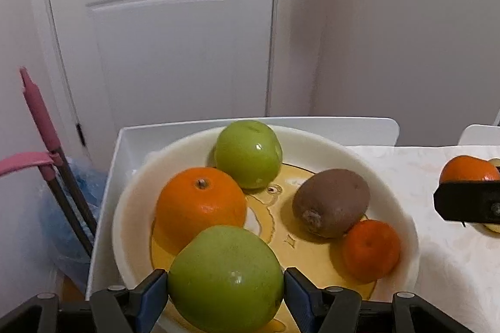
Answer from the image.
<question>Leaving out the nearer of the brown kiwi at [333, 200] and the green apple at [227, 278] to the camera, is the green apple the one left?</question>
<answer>no</answer>
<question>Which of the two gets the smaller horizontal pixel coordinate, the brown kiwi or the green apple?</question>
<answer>the green apple</answer>
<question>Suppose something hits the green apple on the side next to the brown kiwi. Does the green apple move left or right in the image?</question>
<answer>left</answer>
